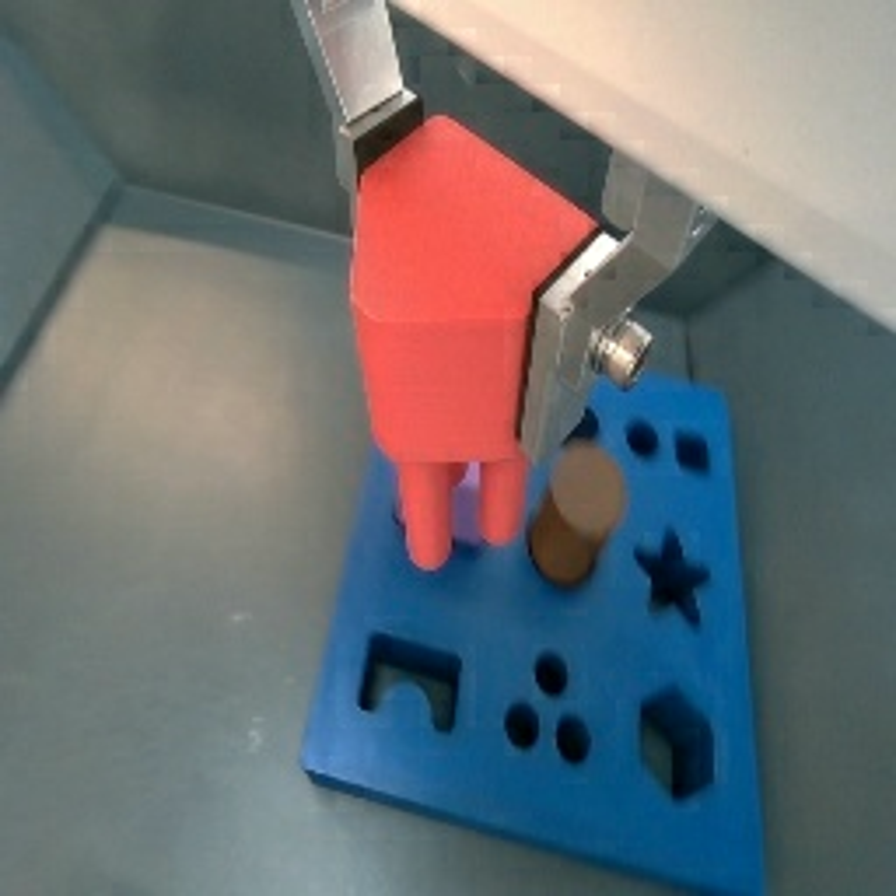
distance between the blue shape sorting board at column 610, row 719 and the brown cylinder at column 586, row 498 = 89 mm
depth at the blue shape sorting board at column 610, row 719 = 284 mm
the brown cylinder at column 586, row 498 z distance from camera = 277 mm
